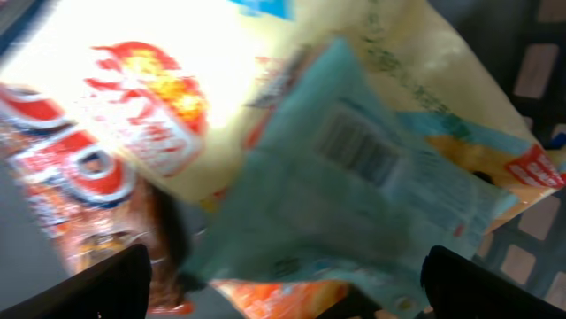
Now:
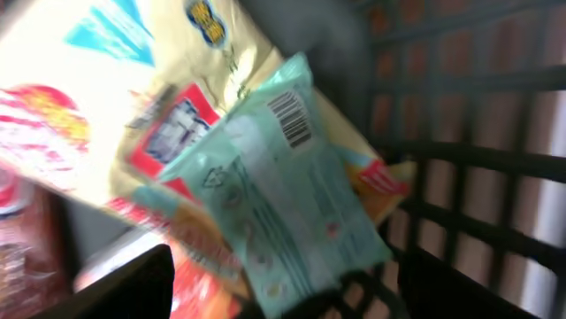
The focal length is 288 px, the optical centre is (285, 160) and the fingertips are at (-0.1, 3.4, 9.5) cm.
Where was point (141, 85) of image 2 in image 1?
[269, 48]
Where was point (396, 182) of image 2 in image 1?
[557, 174]
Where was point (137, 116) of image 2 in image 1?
[262, 92]
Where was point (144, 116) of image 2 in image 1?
[271, 91]
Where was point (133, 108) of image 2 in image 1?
[259, 81]
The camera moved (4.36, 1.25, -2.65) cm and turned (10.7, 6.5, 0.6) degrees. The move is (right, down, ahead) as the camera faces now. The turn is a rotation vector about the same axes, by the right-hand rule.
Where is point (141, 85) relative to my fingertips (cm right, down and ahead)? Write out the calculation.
In image 1: (269, 48)
Lens distortion: small
Corrected for the turn = (269, 48) rotated by (-10.7, -6.5, -0.6) degrees = (237, 106)
Shift in x = 237 - 141 = 96 px
Pixels from centre = 237 - 285 = -48 px
Depth = (focal length × move right - pixels from centre × move ahead) / shift = (288 × 4.36 - (-48) × (-2.65)) / 96 = (1255.68 - 127.2) / 96 = 1128.48 / 96 = 11.8 cm
Right of the camera = (x - centre x) × depth / focal length = (141 - 285) × 11.8 / 288 = -5.9 cm
Down from the camera = (y - centre y) × depth / focal length = (85 - 160) × 11.8 / 288 = -3.1 cm
From the fingertips = (right, down, depth) - fingertips = (-5.9, -3.1, 11.8) - (-0.1, 3.4, 9.5) = (-5.8, -6.5, 2.3) cm
Is that point where the fingertips would close? no
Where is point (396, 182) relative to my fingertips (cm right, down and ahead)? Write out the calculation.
In image 1: (557, 174)
Lens distortion: small
Corrected for the turn = (557, 174) rotated by (-10.7, -6.5, -0.6) degrees = (507, 223)
Shift in x = 507 - 396 = 111 px
Pixels from centre = 507 - 285 = 222 px
Depth = (focal length × move right - pixels from centre × move ahead) / shift = (288 × 4.36 - 222 × (-2.65)) / 111 = (1255.68 - (-588.3)) / 111 = 1843.98 / 111 = 16.6 cm
Right of the camera = (x - centre x) × depth / focal length = (396 - 285) × 16.6 / 288 = 6.4 cm
Down from the camera = (y - centre y) × depth / focal length = (182 - 160) × 16.6 / 288 = 1.3 cm
From the fingertips = (right, down, depth) - fingertips = (6.4, 1.3, 16.6) - (-0.1, 3.4, 9.5) = (6.5, -2.1, 7.1) cm
Is that point where the fingertips would close? no
